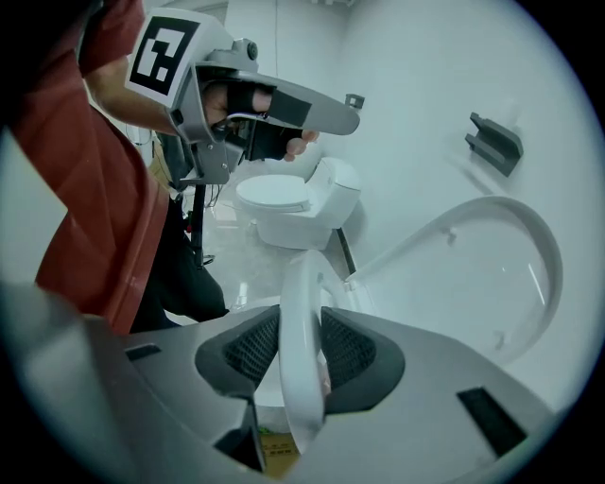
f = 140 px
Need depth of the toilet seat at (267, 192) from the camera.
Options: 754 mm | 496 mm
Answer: 754 mm
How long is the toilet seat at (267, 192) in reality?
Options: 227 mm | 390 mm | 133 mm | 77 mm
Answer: 390 mm
